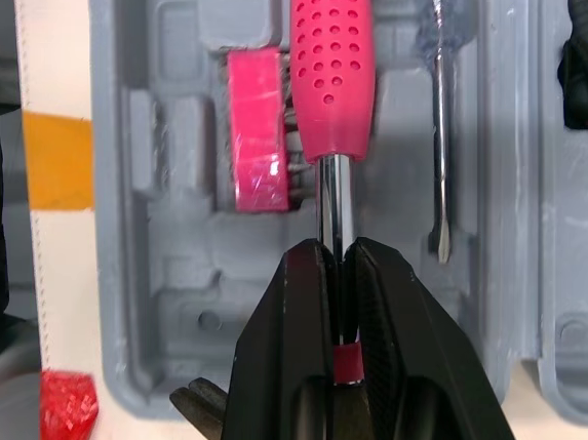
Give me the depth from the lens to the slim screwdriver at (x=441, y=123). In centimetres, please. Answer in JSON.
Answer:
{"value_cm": 12.0}
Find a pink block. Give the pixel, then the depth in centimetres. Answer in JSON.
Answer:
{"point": [258, 128], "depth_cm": 11.9}
